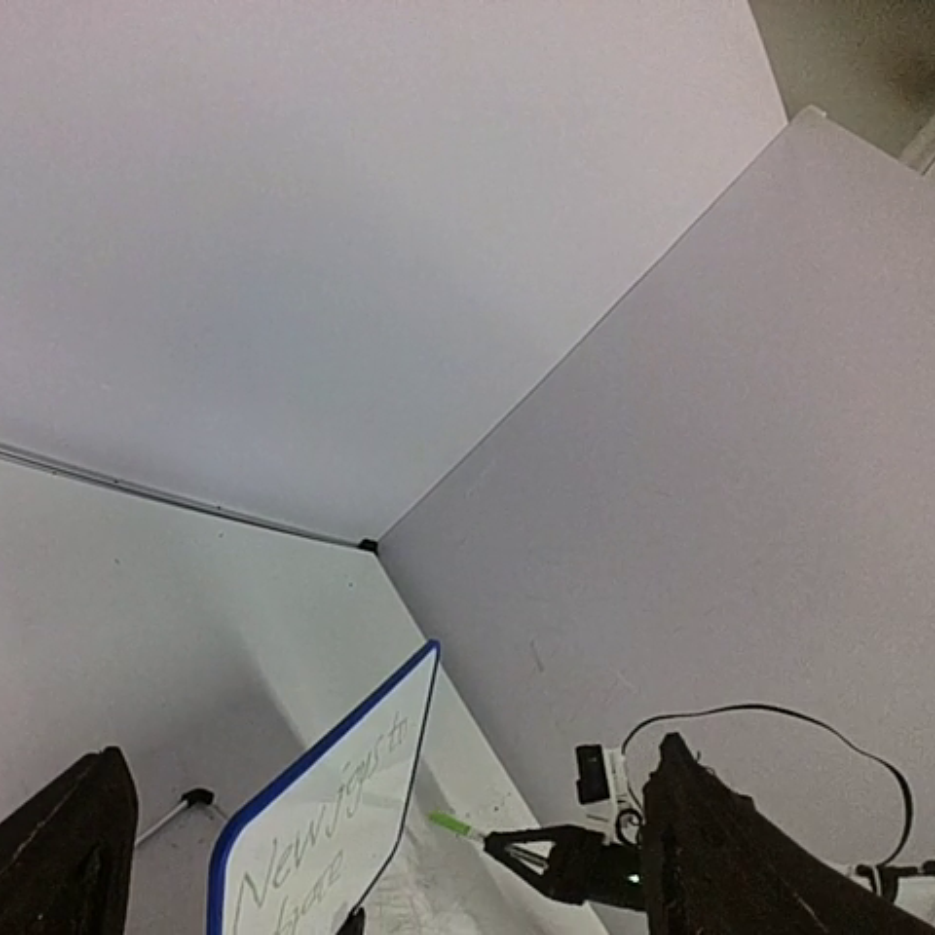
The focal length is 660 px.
in-plane offset from the gripper's centerline to the whiteboard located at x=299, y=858 = 4.9cm left, then 23.1cm down.
fingertip plane to the whiteboard = 11.8cm.
